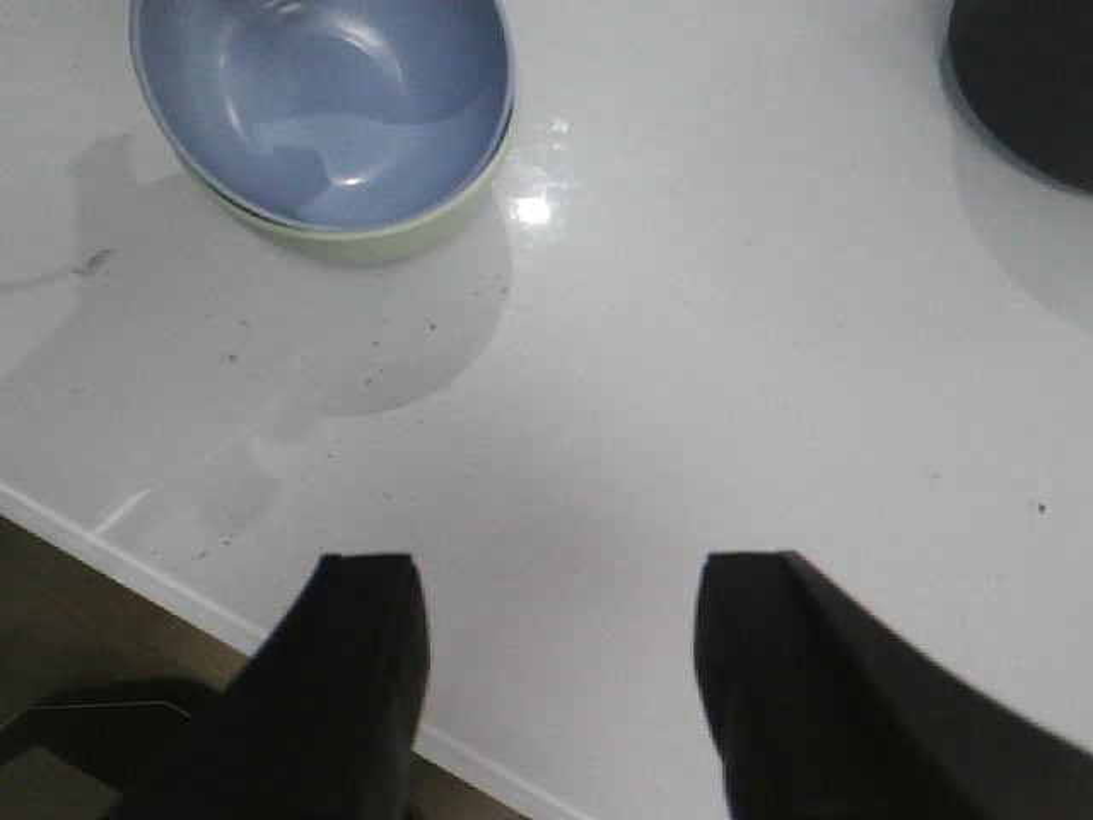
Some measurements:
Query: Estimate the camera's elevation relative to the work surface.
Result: 323 mm
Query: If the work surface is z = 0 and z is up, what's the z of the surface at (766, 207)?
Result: 0 mm
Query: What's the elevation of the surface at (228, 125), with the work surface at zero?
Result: 35 mm
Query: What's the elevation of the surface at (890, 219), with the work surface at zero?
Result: 0 mm
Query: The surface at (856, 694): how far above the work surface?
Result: 235 mm
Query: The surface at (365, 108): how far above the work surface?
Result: 21 mm
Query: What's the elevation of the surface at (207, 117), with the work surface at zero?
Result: 45 mm
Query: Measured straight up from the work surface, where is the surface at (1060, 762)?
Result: 247 mm
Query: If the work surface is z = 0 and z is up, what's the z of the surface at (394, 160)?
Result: 15 mm
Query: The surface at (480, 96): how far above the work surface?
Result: 42 mm
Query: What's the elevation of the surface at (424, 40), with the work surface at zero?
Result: 37 mm
